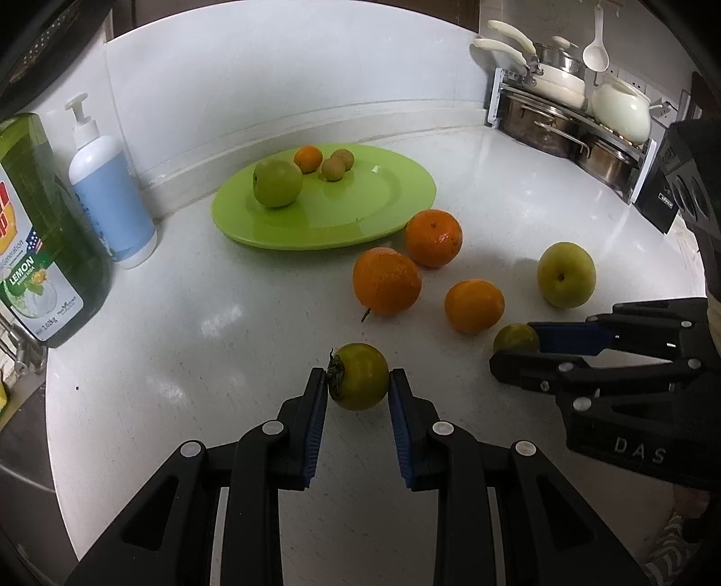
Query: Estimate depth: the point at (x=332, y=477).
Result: Somewhere near 11.2 centimeters.
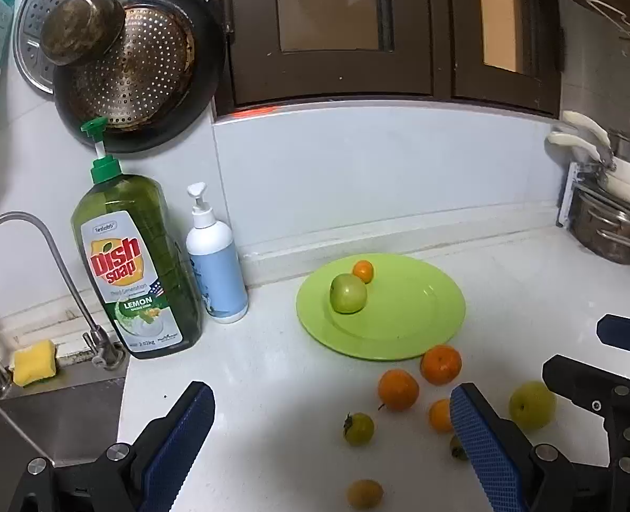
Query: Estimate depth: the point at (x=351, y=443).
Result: Somewhere near 24.8 centimeters.
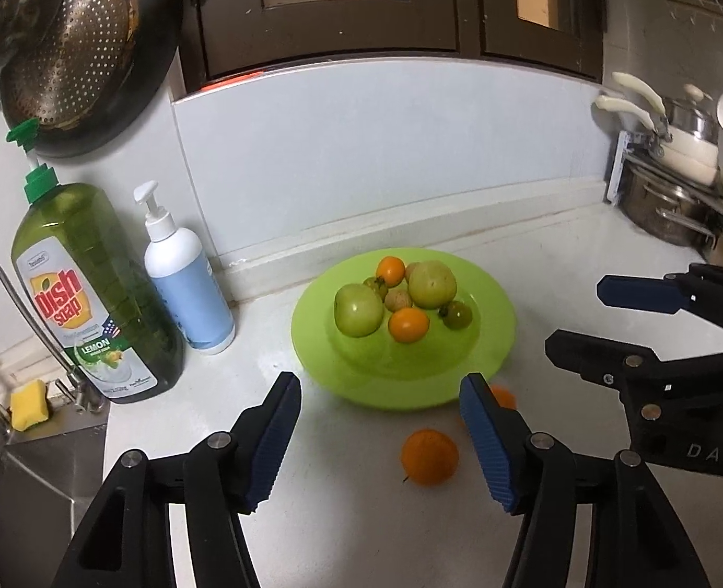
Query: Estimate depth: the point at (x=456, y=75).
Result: Somewhere near 31.2 centimeters.
